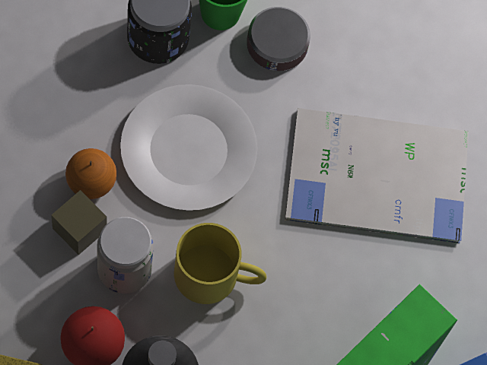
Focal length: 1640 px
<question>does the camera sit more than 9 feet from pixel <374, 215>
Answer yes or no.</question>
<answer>no</answer>
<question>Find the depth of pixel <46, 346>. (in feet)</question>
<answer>6.8 feet</answer>
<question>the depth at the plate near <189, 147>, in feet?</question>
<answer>7.2 feet</answer>
